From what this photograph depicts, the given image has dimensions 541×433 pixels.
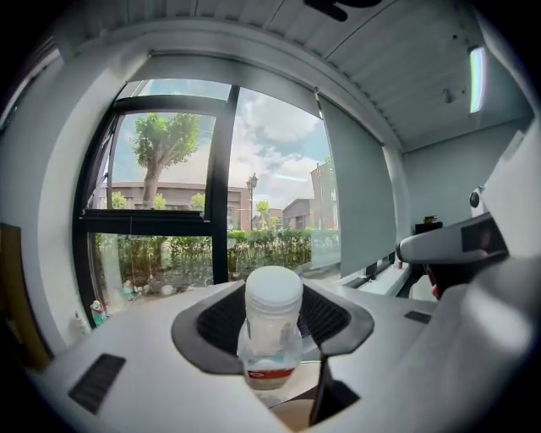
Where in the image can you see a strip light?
(478, 77)

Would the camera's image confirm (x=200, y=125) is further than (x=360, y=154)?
No

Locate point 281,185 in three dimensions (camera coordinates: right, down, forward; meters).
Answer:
(0.068, -0.204, 0.799)

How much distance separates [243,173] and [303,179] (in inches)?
16.15

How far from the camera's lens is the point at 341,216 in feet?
3.079

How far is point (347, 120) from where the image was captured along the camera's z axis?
124.3 centimetres

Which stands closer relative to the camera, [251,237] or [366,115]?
[251,237]

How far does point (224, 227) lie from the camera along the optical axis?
62.2cm

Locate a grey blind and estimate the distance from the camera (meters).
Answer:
(360,186), 1.127 meters

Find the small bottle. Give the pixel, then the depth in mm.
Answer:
(272, 320), 74 mm

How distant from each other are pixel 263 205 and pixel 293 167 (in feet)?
1.167

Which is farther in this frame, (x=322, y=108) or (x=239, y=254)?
(x=322, y=108)

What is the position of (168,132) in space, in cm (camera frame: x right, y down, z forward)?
(-65.0, -54.0, 58.5)

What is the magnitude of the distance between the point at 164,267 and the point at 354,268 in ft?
4.658

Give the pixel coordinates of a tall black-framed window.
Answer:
(170,195)

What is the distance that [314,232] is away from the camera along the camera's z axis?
34.66 inches

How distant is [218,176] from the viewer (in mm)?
631

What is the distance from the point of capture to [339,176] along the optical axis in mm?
987

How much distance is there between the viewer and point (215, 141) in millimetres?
640

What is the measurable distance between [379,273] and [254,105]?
2.339 metres

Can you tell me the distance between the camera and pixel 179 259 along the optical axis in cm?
62.1
